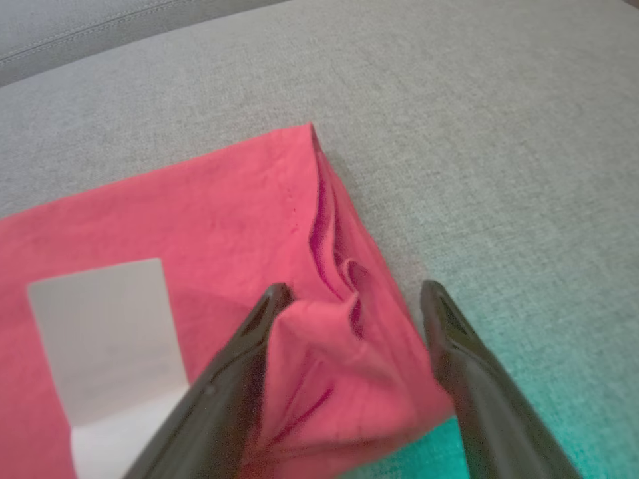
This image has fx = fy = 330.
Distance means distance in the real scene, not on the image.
### Can you estimate how far the point at (202,205) is from the point at (136,185)?
1.1 inches

### At what distance from the camera does the point at (202,205) appear?
4.8 inches

### Of the point at (328,115) and the point at (136,185), which is a longer way from the camera?
the point at (328,115)

### Distance, the point at (630,46) to the point at (318,171)?
8.0 inches

### The point at (524,143) — depth?
5.2 inches

